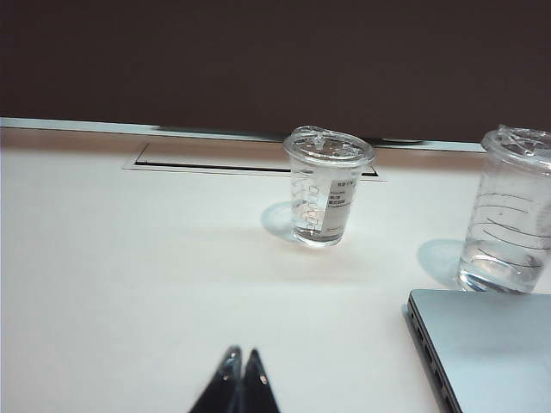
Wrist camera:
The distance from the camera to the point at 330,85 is 66.9 centimeters.
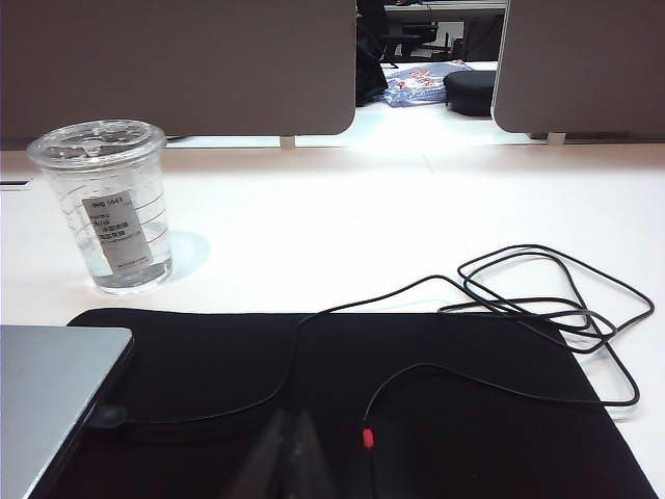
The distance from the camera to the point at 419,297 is 37.9 centimeters.
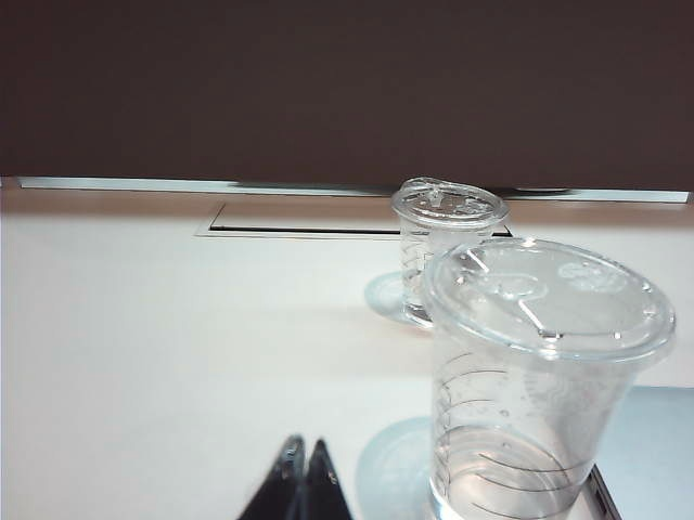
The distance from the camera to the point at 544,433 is 19.1 centimeters.
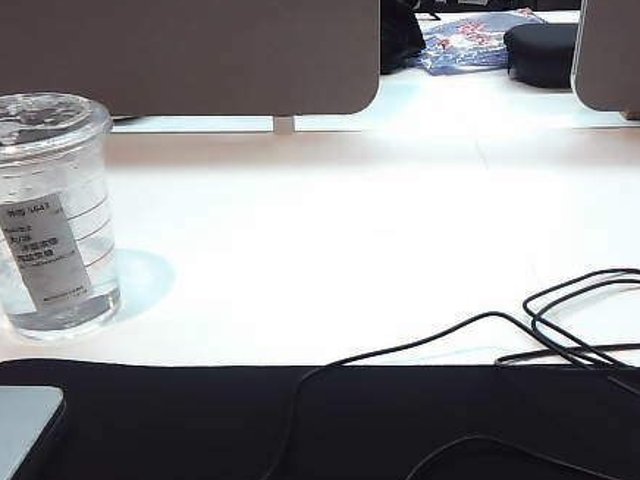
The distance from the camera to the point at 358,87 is 68.7 centimeters.
